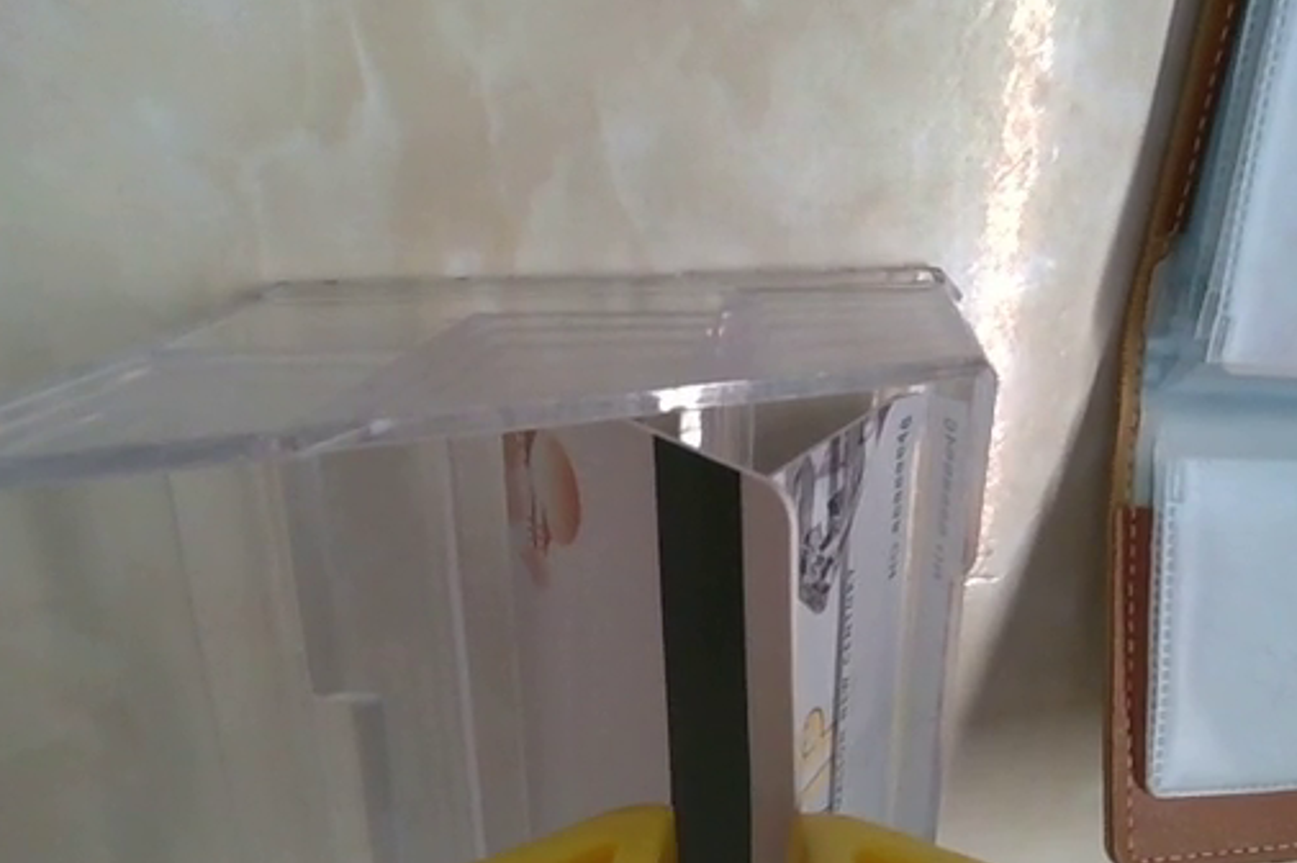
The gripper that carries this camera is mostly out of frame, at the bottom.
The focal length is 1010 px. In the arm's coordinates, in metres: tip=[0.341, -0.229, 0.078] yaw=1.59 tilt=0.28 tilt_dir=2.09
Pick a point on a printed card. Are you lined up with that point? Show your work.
Printed card: pixel (830, 548)
Where the gripper would land: (739, 860)
Gap right in the picture ≈ 0.018 m
Gap up in the picture ≈ 0.018 m
Picture right, in the arm's axes = (cos(yaw), sin(yaw)) = (cos(1.59), sin(1.59)) = (-0.019, 1.000)
Picture up, in the arm's axes = (-sin(yaw), cos(yaw)) = (-1.000, -0.019)
Move = gap right * picture right + gap up * picture up = 0.018 * (-0.019, 1.000) + 0.018 * (-1.000, -0.019) = (-0.018, 0.018) m
Target = tip + move = (0.341, -0.229) + (-0.018, 0.018) = (0.323, -0.211) m
Length of the move = sqrt((-0.018)^2 + 0.018^2) = 0.025 m
Lined up (within 0.02 m)? 0.025 >= 0.02, so no
